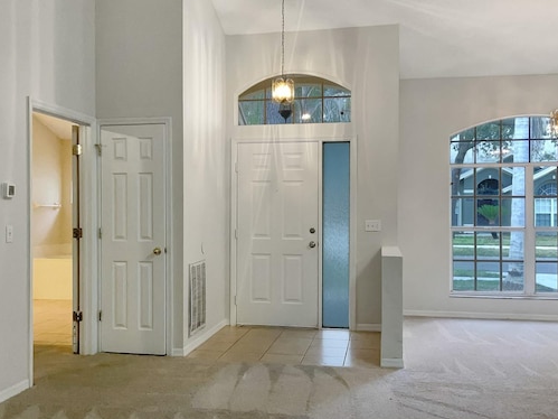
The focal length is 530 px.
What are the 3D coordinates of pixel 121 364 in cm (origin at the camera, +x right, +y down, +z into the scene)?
(-127, 125, 421)

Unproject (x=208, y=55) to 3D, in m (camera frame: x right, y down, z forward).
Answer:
(-0.70, -1.53, 5.34)

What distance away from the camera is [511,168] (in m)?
6.69

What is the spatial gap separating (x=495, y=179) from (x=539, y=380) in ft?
10.9

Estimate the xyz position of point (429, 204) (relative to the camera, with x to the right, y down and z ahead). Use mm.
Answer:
(1871, -59, 6680)

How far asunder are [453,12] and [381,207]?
2081mm

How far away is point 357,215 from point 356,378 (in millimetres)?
2141

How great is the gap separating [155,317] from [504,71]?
4.97 metres

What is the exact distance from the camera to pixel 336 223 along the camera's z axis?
5764 mm

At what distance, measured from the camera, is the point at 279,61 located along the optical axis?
5.90 metres

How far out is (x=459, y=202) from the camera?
22.2ft

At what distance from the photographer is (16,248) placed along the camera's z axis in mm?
3556

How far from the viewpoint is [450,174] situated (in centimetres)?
670

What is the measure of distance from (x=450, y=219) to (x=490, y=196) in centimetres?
58

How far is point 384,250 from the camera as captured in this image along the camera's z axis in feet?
16.3

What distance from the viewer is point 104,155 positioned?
15.2ft

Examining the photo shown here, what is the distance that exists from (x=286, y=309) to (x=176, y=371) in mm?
1976

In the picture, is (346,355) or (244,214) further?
(244,214)

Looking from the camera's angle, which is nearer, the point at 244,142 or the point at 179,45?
the point at 179,45

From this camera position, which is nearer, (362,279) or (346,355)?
(346,355)

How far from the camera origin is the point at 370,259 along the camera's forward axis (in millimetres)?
5630
